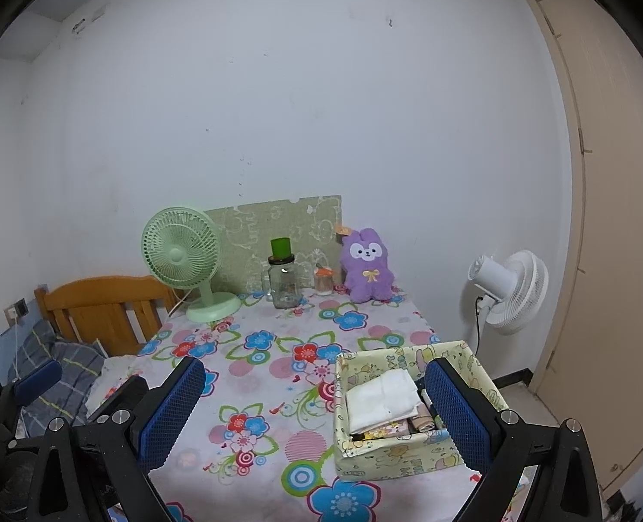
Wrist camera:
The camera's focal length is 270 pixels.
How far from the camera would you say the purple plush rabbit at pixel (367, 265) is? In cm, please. Roughly 72.1 centimeters.
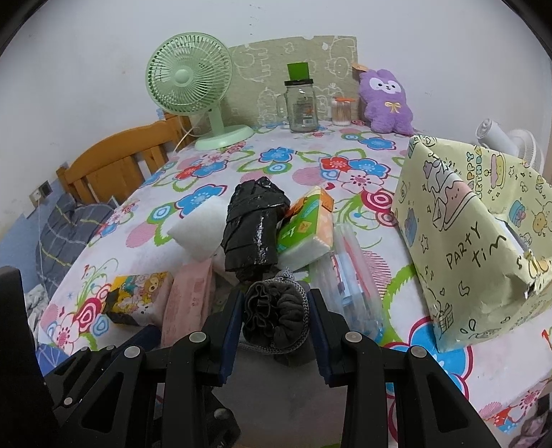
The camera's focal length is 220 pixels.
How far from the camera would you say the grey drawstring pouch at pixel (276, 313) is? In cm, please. Roughly 10.6 centimeters.
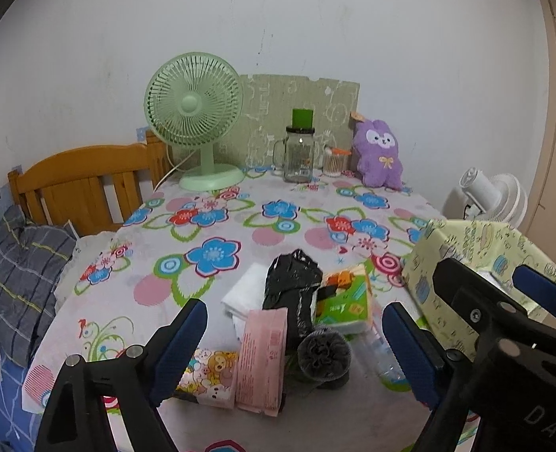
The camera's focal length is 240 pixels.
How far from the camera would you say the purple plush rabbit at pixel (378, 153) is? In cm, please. Roughly 59.9 centimeters.
